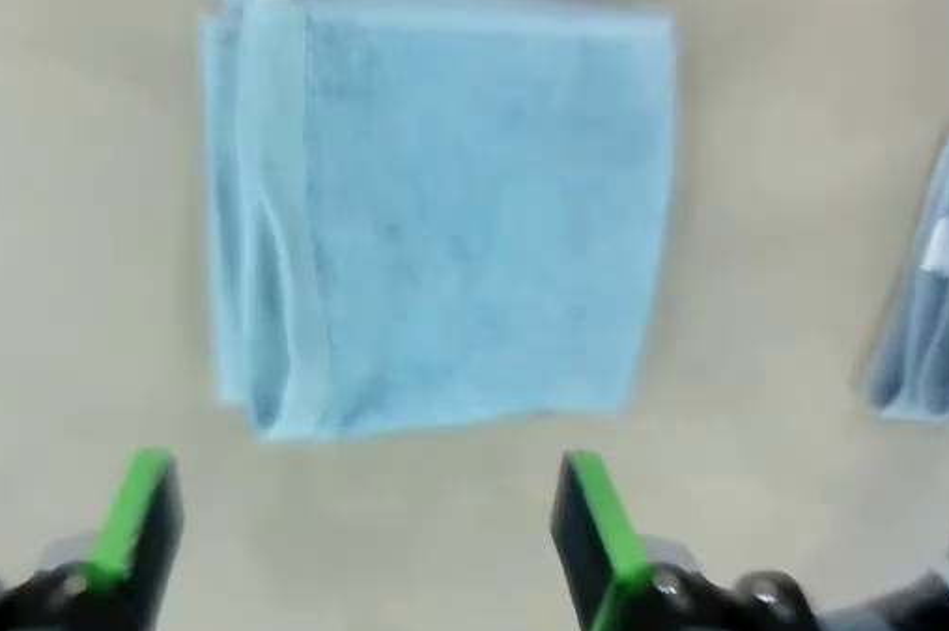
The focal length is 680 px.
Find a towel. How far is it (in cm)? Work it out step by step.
Pixel: (441, 161)
Edges: (212, 200), (667, 200)
Size in pixels = 667 - 212 = 455 px
Real size ~ 19.1 cm
Depth = focal length * real size / size in pixels = 680 * 19.1 / 455 = 28.5 cm
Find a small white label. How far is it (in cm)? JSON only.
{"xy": [948, 249], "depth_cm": 28.1}
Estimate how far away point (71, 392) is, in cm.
29.7
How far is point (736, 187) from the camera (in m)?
0.274
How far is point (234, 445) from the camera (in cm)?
31.1
